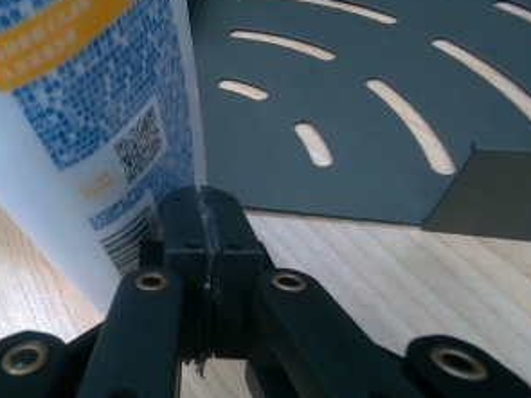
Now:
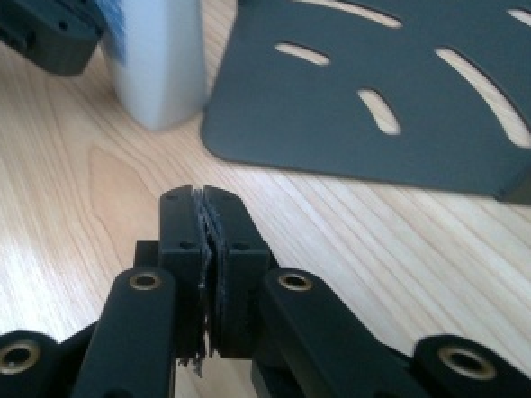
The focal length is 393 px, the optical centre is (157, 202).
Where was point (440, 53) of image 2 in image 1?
[369, 83]
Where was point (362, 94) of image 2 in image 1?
[297, 127]
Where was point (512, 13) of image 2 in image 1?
[437, 44]
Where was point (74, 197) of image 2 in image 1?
[24, 244]
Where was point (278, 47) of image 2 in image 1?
[221, 85]
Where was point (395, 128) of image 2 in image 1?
[327, 160]
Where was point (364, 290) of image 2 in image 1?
hidden
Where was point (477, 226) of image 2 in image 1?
[404, 254]
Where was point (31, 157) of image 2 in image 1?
out of view
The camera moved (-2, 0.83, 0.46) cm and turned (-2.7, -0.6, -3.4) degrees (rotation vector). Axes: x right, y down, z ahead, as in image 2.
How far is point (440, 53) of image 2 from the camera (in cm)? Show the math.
Match in image 1: (369, 83)
Lens distortion: small
Without the rotation = (369, 83) rotated by (2.7, 0.6, 3.4) degrees = (385, 75)
Disparity in x = 385 - 440 = -55 px
Pixels from centre = 385 - 157 = 228 px
Depth = (focal length * move right - pixels from centre * move ahead) / disparity = (393 * (-2) - 228 * 0.46) / (-55) = (-786 - 104.88) / (-55) = -890.88 / (-55) = 16.2 cm
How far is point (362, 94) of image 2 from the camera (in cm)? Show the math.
Match in image 1: (297, 127)
Lens distortion: small
Without the rotation = (297, 127) rotated by (2.7, 0.6, 3.4) degrees = (308, 116)
Disparity in x = 308 - 362 = -54 px
Pixels from centre = 308 - 157 = 151 px
Depth = (focal length * move right - pixels from centre * move ahead) / disparity = (393 * (-2) - 151 * 0.46) / (-54) = (-786 - 69.46) / (-54) = -855.46 / (-54) = 15.8 cm
